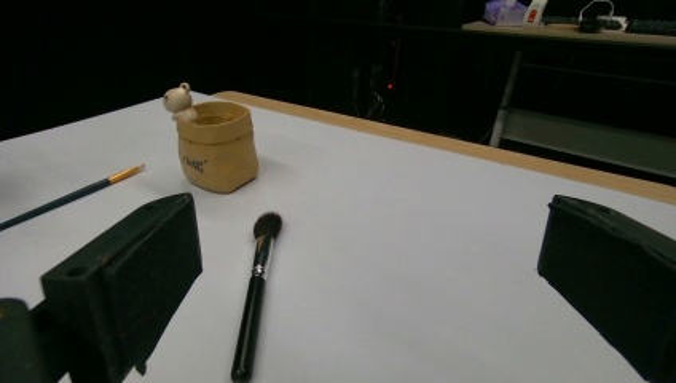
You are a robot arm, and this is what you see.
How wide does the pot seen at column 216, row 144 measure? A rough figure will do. 0.08 meters
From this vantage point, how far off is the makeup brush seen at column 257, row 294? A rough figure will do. 0.23 meters
